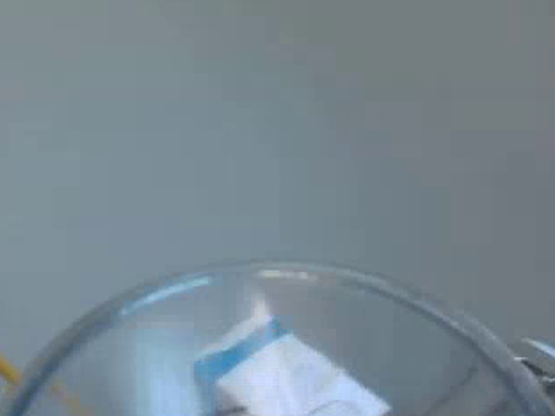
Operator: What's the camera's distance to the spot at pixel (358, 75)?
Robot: 106.4 cm
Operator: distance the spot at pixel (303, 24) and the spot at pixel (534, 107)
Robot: 30.0 cm
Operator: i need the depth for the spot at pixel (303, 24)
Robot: 101.9 cm
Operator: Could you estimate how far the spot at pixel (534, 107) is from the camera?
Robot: 117.2 cm
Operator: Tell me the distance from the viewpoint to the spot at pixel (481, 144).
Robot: 116.3 cm
